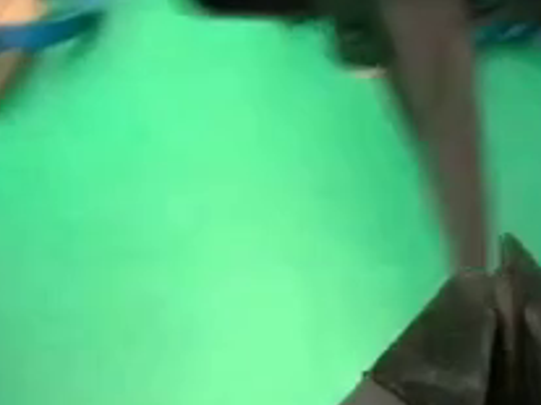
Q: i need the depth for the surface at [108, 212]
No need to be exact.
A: 42 centimetres.
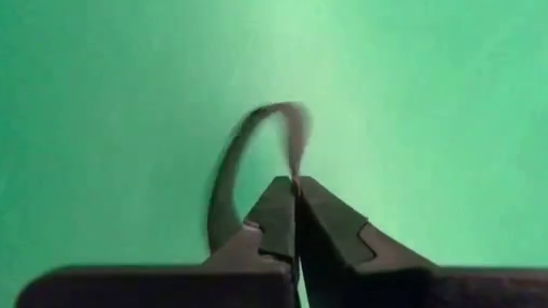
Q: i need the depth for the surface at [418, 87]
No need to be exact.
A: 20 centimetres.
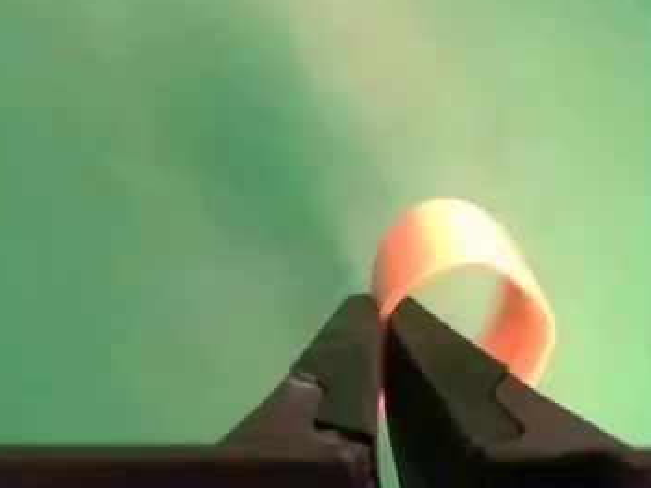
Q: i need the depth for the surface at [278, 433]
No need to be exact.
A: 6 centimetres.
